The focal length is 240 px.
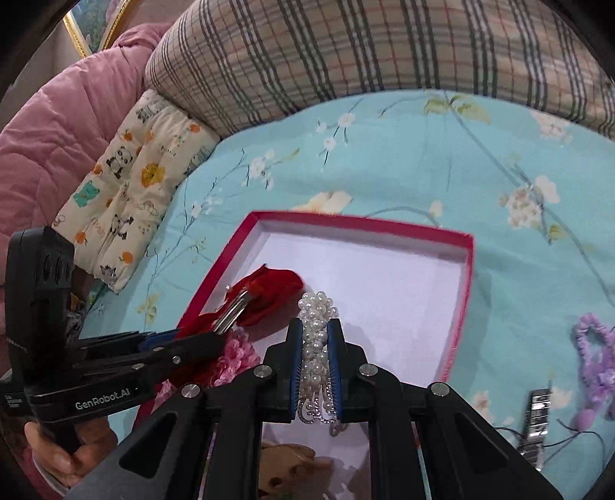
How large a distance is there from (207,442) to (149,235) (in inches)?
19.27

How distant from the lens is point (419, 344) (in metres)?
0.135

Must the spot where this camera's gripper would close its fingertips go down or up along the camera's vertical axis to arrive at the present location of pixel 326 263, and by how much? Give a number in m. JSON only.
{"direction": "up", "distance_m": 0.036}

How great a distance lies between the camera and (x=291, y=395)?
69 mm

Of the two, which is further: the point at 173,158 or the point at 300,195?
the point at 173,158

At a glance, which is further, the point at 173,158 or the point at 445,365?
the point at 173,158

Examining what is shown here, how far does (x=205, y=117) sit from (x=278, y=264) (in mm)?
436

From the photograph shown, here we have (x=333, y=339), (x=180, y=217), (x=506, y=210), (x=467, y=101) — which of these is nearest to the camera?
(x=333, y=339)

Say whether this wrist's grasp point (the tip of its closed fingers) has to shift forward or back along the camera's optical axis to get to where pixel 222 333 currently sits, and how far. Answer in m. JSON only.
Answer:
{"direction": "forward", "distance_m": 0.020}

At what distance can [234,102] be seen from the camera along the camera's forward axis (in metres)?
0.356

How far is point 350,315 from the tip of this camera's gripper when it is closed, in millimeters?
46

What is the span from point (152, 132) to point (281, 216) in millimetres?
438

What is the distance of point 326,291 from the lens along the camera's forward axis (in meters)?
0.186

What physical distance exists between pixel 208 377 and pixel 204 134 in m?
0.501

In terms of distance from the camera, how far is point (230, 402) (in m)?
0.060

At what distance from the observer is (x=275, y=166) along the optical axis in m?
0.294

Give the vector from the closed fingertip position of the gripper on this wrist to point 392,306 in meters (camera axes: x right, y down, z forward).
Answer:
(0.055, -0.006, 0.028)

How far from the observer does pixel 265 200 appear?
0.276 m

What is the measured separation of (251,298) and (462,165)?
0.716 ft

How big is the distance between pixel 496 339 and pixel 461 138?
0.620ft

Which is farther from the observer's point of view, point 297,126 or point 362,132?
point 297,126

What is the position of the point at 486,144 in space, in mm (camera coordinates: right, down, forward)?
(173, -117, 165)

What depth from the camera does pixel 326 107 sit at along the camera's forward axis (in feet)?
0.958

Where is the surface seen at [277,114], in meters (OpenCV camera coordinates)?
(-0.062, -0.266, 0.360)

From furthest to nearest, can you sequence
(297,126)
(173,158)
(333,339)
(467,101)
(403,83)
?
(173,158), (297,126), (403,83), (467,101), (333,339)

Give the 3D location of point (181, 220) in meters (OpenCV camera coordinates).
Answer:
(-0.224, -0.072, 0.357)

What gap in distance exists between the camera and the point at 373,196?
0.210m
